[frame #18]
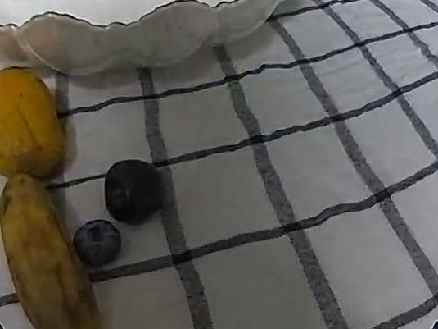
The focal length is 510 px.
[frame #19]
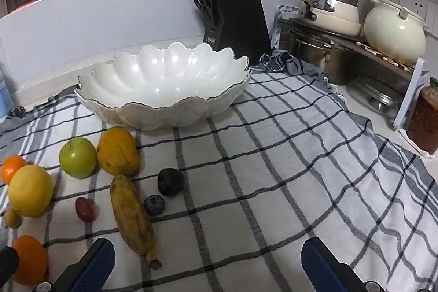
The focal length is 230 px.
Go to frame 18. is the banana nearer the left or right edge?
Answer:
Left
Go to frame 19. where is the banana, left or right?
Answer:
Left
